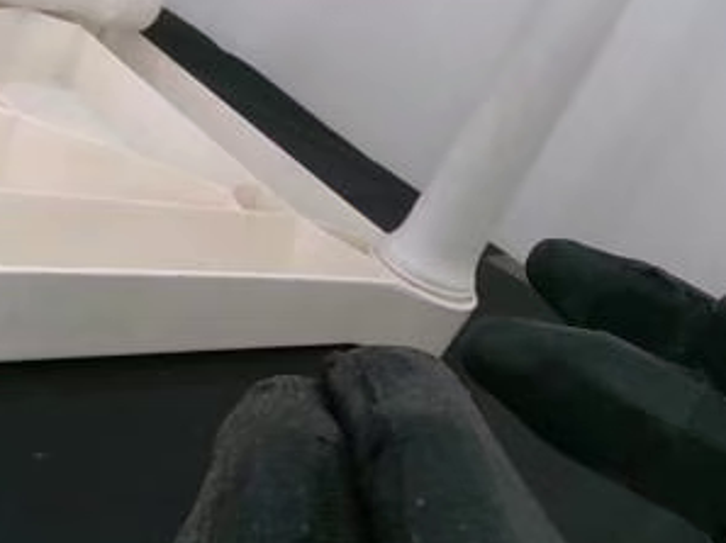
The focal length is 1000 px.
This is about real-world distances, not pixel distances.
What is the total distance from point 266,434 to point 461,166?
1.400 feet

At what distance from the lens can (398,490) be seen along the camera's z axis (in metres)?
0.07

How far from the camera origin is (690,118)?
2.189 feet

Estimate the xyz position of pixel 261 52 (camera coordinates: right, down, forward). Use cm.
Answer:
(-8.6, -18.5, 84.1)

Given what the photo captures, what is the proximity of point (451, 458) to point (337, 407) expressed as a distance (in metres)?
0.01

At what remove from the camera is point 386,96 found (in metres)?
0.79

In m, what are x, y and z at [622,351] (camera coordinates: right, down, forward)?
(0.062, 0.020, 0.248)

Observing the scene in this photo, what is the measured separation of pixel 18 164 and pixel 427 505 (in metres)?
0.36

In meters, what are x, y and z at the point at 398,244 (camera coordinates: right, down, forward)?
(0.017, -0.013, 0.494)

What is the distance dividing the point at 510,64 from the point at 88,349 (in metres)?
0.26

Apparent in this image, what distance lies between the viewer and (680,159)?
672 mm

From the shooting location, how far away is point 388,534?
6.8cm

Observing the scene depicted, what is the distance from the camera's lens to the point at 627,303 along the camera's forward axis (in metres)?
0.32

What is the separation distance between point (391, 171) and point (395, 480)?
716 mm

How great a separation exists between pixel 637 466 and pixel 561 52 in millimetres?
281

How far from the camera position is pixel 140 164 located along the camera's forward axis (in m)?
0.43

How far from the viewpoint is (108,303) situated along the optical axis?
324 mm

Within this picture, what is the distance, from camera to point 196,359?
38.4cm
